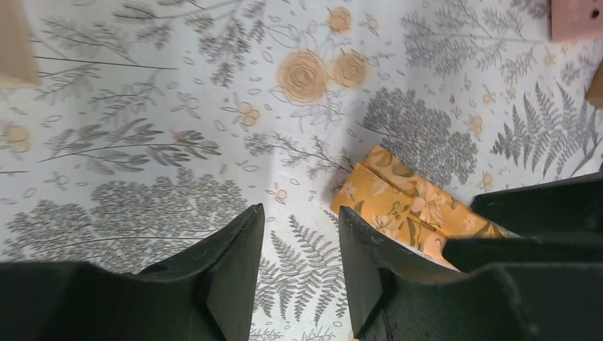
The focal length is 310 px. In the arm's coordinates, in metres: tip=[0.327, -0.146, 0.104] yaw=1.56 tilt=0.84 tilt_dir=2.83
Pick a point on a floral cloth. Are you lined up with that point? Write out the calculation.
Floral cloth: pixel (212, 106)
Spot straight below the gripper: (262, 188)
Error right in the image ≈ -0.037 m
Error up in the image ≈ 0.061 m
Image right, in the arm's axes = (cos(yaw), sin(yaw)) = (cos(1.56), sin(1.56)) = (0.011, 1.000)
Image up, in the arm's axes = (-sin(yaw), cos(yaw)) = (-1.000, 0.011)
Move = error right × image right + error up × image up = -0.037 × (0.011, 1.000) + 0.061 × (-1.000, 0.011) = (-0.061, -0.036) m
Target = tip + move = (0.327, -0.146) + (-0.061, -0.036) = (0.266, -0.182) m
Length of the move = √((-0.061)² + (-0.036)²) = 0.071 m
Lined up (within 0.02 m)? 0.071 ≥ 0.02, so no
